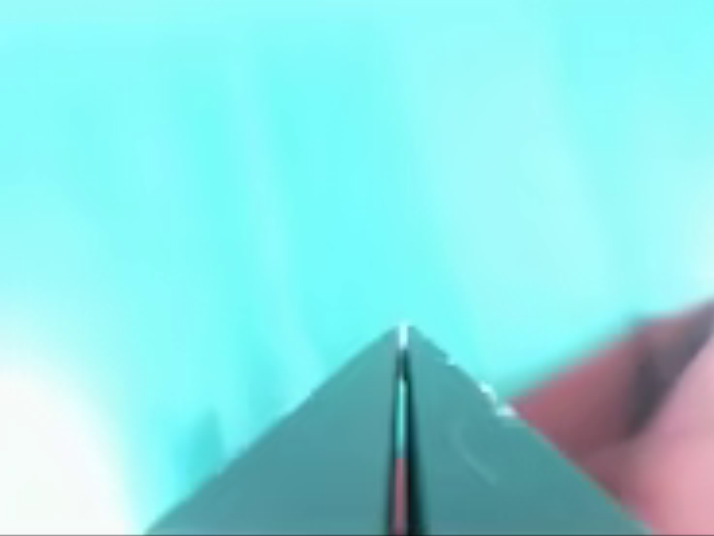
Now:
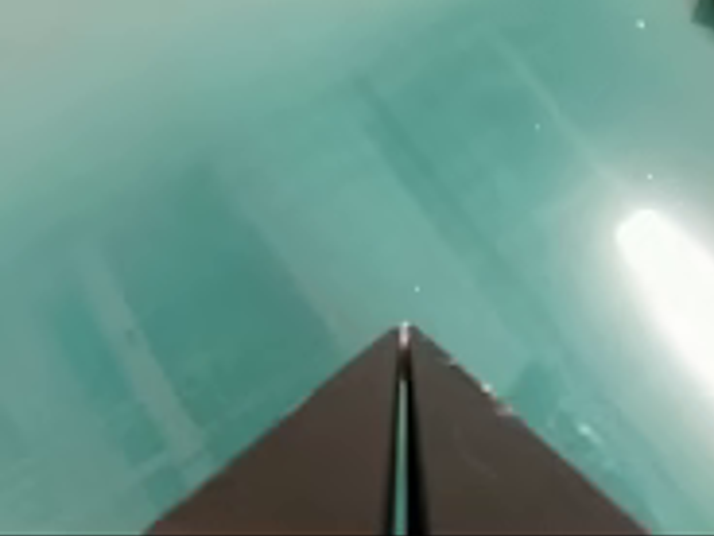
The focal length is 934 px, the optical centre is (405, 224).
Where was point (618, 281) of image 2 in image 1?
out of view
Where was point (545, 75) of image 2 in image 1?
out of view
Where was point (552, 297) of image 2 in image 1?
out of view
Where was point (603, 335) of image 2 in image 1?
out of view
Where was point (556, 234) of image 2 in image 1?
out of view
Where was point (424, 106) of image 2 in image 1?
out of view
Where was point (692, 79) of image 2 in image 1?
out of view
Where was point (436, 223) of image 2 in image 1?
out of view
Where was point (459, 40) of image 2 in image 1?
out of view
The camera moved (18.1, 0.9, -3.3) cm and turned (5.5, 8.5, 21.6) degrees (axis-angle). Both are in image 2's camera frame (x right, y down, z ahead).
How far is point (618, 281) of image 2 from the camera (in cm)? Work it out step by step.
Match in image 1: out of view, so can't triangulate
Depth by eye ≈ 60.3 cm
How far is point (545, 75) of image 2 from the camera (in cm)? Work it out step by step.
Match in image 1: out of view, so can't triangulate
Depth by eye ≈ 68.2 cm
